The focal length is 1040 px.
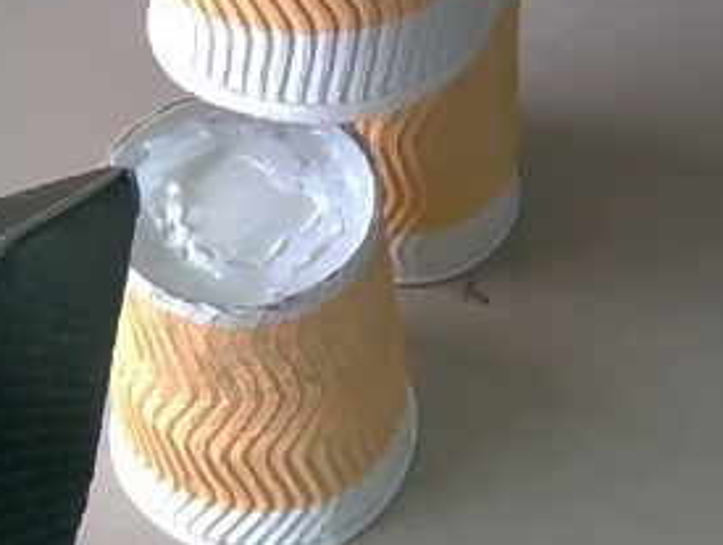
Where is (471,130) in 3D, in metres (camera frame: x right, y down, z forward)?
(0.026, -0.034, 0.245)

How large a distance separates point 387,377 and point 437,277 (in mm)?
67

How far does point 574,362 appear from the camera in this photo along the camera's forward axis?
26.7cm

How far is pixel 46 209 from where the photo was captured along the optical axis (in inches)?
3.27

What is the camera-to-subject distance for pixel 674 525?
0.243m

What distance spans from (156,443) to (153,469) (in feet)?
0.039

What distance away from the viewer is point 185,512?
0.228 metres

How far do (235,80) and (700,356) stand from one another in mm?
148

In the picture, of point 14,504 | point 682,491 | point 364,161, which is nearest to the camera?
point 14,504

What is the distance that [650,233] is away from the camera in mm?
290

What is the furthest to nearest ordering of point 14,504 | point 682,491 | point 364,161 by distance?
point 682,491, point 364,161, point 14,504

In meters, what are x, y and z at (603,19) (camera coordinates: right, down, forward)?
(0.082, -0.085, 0.341)

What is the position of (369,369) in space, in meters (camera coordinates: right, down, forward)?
(0.002, 0.018, 0.206)

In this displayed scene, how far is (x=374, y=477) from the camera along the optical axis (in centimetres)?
23.2

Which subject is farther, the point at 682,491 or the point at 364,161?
the point at 682,491

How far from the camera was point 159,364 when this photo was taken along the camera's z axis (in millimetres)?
194

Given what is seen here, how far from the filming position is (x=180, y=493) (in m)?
0.224

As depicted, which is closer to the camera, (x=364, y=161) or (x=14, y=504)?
(x=14, y=504)

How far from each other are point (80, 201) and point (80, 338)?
1.1cm

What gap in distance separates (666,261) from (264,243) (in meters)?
0.140

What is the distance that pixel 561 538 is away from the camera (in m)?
0.241
